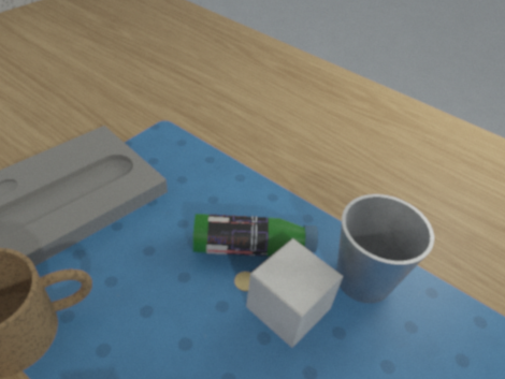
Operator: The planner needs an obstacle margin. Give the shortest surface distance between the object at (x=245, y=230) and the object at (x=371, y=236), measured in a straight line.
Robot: 23 mm
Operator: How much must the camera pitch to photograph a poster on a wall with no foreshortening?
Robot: 44°
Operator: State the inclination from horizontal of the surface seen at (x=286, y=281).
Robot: 0°
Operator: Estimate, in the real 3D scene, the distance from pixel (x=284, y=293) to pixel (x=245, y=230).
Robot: 96 mm
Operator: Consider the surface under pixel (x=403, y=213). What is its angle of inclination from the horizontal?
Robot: 81°
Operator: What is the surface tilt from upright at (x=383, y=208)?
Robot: 9°
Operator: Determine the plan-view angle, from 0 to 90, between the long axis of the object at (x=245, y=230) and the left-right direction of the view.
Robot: 0°
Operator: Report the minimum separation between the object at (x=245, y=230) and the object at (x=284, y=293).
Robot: 12 mm
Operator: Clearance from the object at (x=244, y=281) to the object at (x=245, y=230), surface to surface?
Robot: 18 mm
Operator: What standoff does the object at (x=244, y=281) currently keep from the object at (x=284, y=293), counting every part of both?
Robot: 10 mm
